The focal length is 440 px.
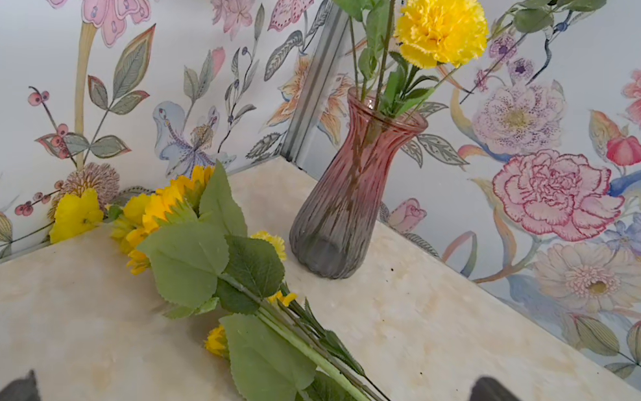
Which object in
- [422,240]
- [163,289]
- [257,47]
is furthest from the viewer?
[422,240]

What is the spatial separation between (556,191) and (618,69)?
0.18 meters

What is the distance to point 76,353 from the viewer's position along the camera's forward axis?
0.36 meters

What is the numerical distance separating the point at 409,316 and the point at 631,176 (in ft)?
1.22

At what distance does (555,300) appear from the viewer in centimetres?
77.1

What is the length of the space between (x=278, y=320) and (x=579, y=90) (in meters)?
0.55

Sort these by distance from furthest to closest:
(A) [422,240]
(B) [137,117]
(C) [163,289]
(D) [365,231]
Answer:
(A) [422,240]
(D) [365,231]
(B) [137,117]
(C) [163,289]

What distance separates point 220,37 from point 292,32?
18.0cm

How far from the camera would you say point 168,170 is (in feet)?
1.91

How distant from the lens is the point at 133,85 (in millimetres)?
450

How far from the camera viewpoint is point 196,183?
45.4 cm

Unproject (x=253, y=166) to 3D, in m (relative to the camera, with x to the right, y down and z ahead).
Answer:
(-0.130, -0.063, 0.808)

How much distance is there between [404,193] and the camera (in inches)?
32.72

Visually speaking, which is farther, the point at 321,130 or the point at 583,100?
the point at 321,130

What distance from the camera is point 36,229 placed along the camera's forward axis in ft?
1.43

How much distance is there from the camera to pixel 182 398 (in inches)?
14.64

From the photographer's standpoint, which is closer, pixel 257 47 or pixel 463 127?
pixel 257 47

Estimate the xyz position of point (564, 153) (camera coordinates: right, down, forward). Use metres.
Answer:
(0.354, -0.071, 0.708)

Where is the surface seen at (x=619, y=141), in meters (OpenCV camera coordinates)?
(0.410, -0.083, 0.677)

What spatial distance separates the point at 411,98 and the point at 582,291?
480 mm

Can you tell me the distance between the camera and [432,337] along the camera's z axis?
1.905 feet

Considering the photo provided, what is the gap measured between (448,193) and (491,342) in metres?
0.26

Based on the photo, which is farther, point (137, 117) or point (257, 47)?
point (257, 47)
